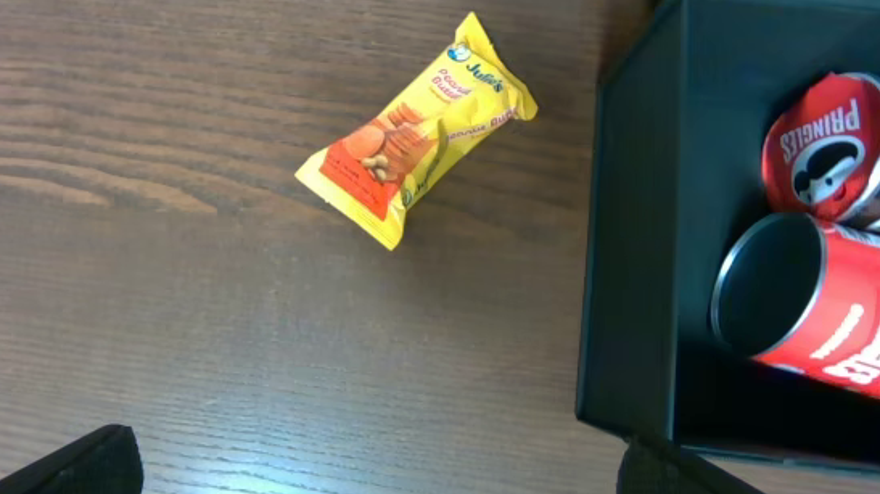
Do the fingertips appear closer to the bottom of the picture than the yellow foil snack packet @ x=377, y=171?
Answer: yes
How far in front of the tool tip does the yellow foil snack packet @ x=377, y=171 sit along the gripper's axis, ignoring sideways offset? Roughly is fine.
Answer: 18 cm
